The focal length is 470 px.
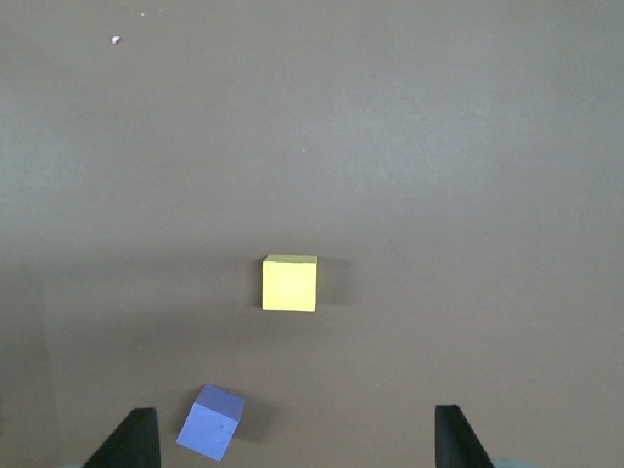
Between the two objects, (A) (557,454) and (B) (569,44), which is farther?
(A) (557,454)

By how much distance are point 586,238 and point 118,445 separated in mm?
628

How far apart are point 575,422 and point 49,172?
77.8 centimetres

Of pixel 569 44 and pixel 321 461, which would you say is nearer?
pixel 569 44

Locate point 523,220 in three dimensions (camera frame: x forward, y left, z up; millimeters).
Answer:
(599, -274, 17)

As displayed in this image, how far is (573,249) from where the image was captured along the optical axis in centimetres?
60.0

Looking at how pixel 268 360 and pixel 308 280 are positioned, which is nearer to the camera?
pixel 308 280

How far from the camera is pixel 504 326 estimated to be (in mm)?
615

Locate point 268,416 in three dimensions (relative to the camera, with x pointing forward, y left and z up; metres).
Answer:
(0.639, 0.060, -0.249)

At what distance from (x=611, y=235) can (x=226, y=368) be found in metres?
0.537

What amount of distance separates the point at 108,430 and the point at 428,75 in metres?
0.636

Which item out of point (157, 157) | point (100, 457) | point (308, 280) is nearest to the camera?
point (100, 457)

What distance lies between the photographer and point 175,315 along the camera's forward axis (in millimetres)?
628

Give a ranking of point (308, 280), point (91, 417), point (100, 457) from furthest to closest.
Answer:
point (91, 417) → point (308, 280) → point (100, 457)

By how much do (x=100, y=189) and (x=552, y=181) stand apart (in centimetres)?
58.2

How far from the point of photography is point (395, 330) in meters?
0.621

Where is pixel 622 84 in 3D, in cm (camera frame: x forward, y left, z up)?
(57.7, -39.1, 18.9)

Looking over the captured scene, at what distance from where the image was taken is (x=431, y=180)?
59.9cm

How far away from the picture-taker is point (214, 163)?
0.606 metres

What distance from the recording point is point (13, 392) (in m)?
0.647

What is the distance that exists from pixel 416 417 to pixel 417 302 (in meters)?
0.162

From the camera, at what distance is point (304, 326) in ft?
2.048

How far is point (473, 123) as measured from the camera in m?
0.589
